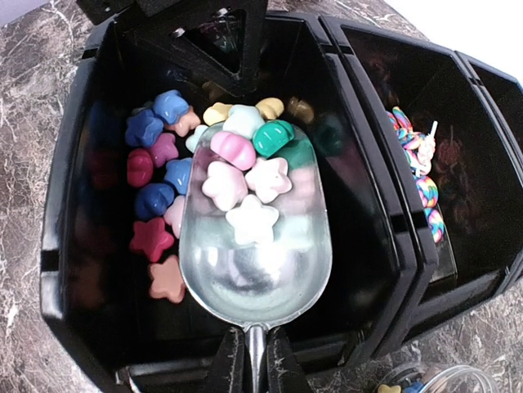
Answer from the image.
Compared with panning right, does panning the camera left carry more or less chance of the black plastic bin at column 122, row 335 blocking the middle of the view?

More.

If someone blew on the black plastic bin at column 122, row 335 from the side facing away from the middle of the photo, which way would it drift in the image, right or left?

Right.

